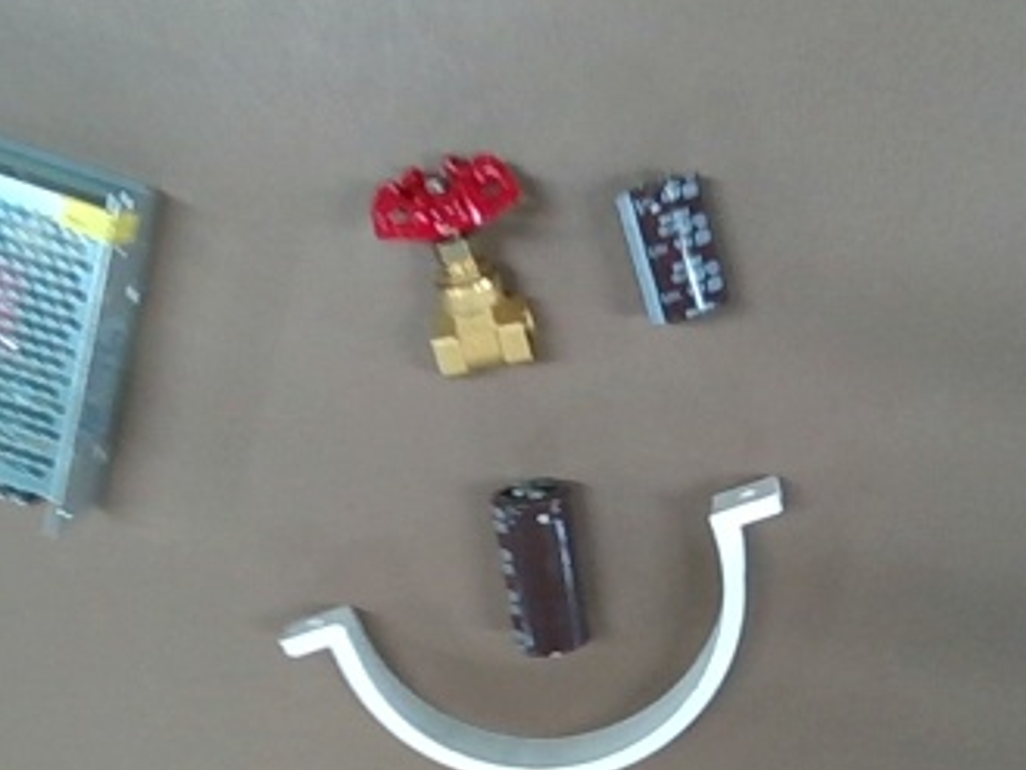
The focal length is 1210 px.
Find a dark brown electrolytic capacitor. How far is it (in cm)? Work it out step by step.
Position in the image: (534, 506)
Opposite edges: (528, 480), (551, 656)
Span in pixels = √((551 - 528)² + (656 - 480)²) = 177 px
Real span ≈ 6.7 cm
Distance from the camera = focal length · real span / span in pixels = 1210 · 6.7 / 177 = 45.8 cm
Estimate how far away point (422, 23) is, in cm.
41.9
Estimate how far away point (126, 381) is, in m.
0.47
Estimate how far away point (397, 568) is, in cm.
48.1
